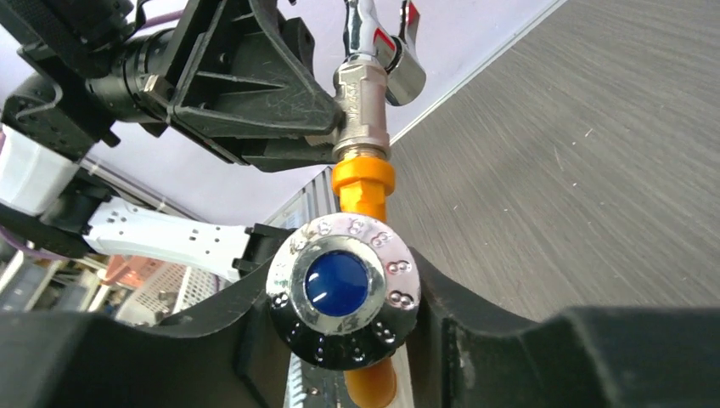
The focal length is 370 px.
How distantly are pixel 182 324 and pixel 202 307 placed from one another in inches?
0.57

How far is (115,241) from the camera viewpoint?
1.437ft

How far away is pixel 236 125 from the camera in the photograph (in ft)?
0.566

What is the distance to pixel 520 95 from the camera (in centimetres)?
49.6

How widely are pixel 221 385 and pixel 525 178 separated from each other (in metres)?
0.421

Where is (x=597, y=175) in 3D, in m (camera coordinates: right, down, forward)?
(0.240, -0.033, 0.361)

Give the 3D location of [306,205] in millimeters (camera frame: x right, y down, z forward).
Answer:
(-98, -7, 745)

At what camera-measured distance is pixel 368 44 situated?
0.160 meters

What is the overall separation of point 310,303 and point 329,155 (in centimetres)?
10.0

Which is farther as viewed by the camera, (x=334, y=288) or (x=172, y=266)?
(x=172, y=266)

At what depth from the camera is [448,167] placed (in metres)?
0.519

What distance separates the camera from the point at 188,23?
0.187 m

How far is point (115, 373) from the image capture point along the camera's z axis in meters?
0.041

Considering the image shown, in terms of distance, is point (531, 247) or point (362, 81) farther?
point (531, 247)

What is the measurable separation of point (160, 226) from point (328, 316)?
0.427m

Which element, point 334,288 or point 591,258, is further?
point 591,258

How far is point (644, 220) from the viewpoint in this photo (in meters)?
0.310

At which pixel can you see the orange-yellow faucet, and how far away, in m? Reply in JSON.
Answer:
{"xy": [363, 182], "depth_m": 0.151}
